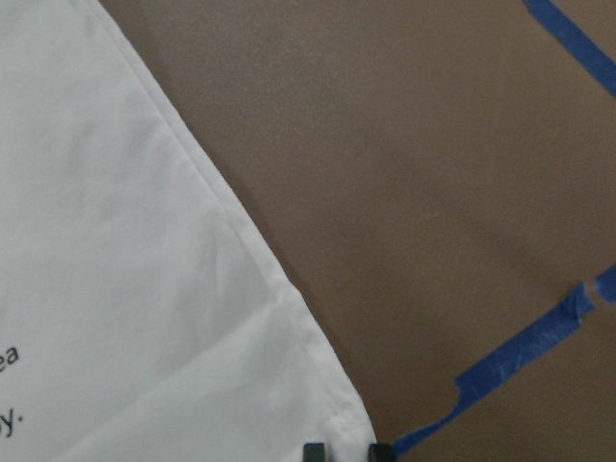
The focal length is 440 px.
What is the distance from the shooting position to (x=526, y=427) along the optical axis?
15.0 cm

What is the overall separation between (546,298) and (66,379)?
0.600 ft

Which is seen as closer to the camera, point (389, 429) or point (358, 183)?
point (389, 429)

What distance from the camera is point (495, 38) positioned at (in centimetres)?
18.4

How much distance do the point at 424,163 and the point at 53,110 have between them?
6.62 inches

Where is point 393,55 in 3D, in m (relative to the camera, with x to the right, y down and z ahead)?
(0.036, -0.074, 0.189)

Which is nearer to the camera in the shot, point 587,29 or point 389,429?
point 389,429

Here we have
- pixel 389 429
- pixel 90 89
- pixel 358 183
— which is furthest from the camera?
pixel 90 89

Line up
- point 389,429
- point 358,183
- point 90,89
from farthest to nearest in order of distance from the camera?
point 90,89 → point 358,183 → point 389,429

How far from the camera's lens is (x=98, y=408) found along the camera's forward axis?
17.0cm

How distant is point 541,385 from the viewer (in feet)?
0.500

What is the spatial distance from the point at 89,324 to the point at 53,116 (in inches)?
3.85

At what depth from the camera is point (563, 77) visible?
6.93 inches

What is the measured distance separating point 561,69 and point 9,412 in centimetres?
25.8

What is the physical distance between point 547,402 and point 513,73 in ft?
0.410

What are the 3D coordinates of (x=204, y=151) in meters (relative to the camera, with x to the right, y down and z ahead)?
(-0.045, -0.033, 0.190)

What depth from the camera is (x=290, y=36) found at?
0.649ft

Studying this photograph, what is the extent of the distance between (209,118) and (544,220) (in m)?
0.141

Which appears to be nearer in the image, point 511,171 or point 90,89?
point 511,171

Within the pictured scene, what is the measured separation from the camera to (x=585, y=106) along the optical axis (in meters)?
0.172

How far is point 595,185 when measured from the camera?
16.5 cm

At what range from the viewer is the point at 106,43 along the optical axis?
0.684 ft

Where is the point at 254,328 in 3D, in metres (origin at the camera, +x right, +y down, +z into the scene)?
(-0.021, 0.037, 0.168)
